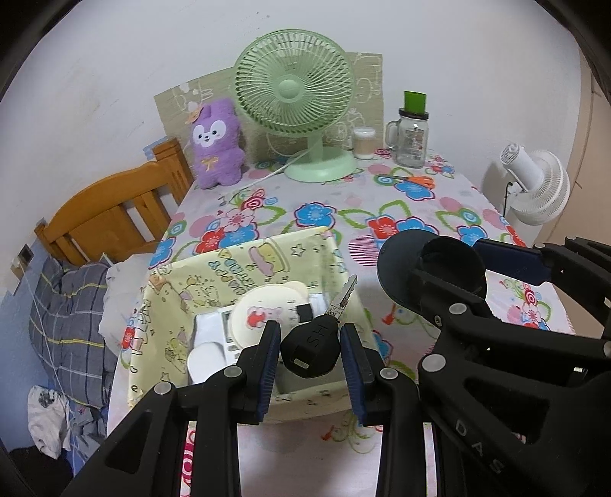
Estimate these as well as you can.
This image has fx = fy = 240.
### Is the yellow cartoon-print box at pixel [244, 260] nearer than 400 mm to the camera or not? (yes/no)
yes

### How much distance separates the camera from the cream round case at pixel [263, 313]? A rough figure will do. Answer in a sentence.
Looking through the camera, the cream round case at pixel [263, 313] is about 195 mm away.

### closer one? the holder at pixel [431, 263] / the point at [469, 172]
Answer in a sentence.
Checking the holder at pixel [431, 263] against the point at [469, 172], the one with less depth is the holder at pixel [431, 263].

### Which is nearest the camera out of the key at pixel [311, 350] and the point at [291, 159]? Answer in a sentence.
Between the key at pixel [311, 350] and the point at [291, 159], the one that comes first in depth is the key at pixel [311, 350].

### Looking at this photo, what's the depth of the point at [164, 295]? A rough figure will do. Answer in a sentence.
Along the camera's viewing axis, the point at [164, 295] is 217 mm out.

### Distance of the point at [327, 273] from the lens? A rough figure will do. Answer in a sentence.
The z-distance from the camera to the point at [327, 273] is 225 mm.

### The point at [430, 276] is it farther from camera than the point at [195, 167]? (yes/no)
no

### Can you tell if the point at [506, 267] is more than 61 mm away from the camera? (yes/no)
yes

